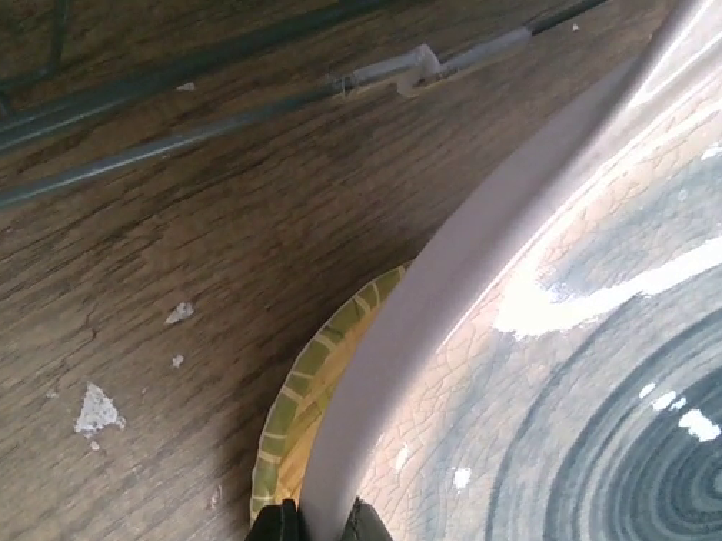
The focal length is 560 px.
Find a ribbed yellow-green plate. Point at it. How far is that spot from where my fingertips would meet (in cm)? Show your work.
Where the fingertips would meet: at (319, 538), depth ≈ 9.5 cm
Ribbed yellow-green plate: at (296, 414), depth ≈ 19.0 cm
Forward = object depth - fingertip depth = 19.0 - 9.5 = 9.5 cm
Right of the fingertips ≈ -0.7 cm
Down from the fingertips ≈ -0.8 cm
Total distance = sqrt(forward^2 + right^2 + down^2) = sqrt(9.5^2 + (-0.7)^2 + (-0.8)^2) = 9.6 cm
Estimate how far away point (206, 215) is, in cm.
19.1
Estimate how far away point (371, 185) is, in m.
0.217
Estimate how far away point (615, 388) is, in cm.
11.1
